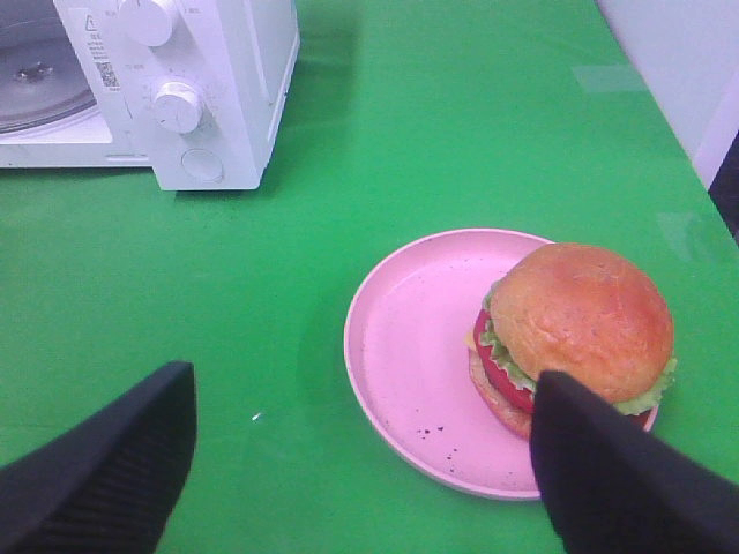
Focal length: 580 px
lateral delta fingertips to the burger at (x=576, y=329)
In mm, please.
113 millimetres to the right.
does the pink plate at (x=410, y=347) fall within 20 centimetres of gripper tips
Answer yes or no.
No.
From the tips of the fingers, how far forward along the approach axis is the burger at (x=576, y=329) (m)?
0.170 metres.
